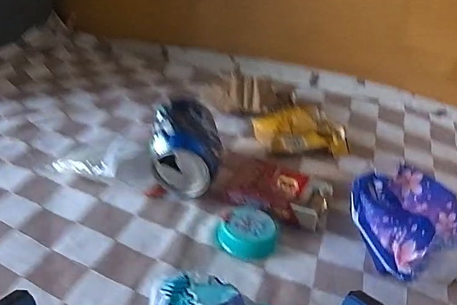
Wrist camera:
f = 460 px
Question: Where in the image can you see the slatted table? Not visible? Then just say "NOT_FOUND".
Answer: NOT_FOUND

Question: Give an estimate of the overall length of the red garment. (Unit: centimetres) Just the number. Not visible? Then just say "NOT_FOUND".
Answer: NOT_FOUND

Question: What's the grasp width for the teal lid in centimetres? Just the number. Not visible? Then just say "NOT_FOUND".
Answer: 4.9

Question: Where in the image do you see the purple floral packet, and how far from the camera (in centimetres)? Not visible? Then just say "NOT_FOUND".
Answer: (409, 224), 32.6 cm

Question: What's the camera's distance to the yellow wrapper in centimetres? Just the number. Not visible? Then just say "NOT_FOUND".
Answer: 50.1

